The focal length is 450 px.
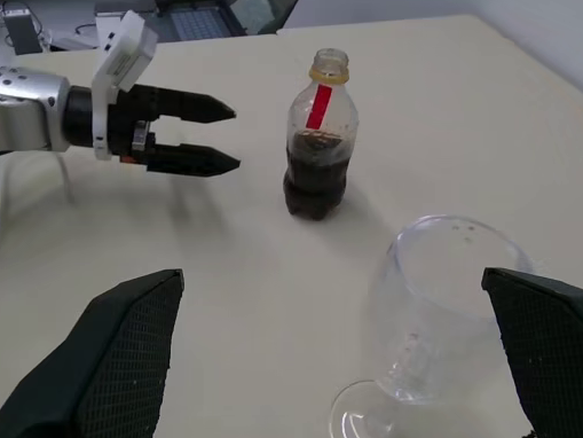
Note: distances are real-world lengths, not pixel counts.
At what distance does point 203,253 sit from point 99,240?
0.093 m

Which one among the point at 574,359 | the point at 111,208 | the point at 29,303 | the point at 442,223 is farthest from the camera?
the point at 111,208

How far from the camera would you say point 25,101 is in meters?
0.355

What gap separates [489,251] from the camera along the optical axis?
0.196 meters

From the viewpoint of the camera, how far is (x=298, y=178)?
0.403 metres

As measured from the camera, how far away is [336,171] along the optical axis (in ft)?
1.322

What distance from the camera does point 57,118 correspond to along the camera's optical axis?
367 millimetres

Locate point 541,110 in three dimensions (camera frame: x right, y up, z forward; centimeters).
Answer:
(34.1, 14.8, 62.0)

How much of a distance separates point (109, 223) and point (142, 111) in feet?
0.348

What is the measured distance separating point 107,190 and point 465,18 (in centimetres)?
72.3

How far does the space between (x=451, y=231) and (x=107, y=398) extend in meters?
0.171

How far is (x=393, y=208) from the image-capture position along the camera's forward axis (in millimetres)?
451

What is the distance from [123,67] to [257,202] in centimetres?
16.8

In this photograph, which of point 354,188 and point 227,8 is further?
point 227,8

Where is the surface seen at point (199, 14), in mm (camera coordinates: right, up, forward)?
(-214, 476, 1066)

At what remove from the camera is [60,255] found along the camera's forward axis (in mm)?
377

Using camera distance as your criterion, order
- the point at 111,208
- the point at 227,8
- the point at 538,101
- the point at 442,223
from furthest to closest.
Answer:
1. the point at 227,8
2. the point at 538,101
3. the point at 111,208
4. the point at 442,223

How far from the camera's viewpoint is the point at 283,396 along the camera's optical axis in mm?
304

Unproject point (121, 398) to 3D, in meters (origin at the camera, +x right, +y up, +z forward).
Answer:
(-0.026, -0.028, 0.067)

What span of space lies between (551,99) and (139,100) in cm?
57.1

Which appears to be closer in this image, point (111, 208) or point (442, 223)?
point (442, 223)

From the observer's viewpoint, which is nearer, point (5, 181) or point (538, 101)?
point (5, 181)

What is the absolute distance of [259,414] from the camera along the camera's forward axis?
0.293 metres
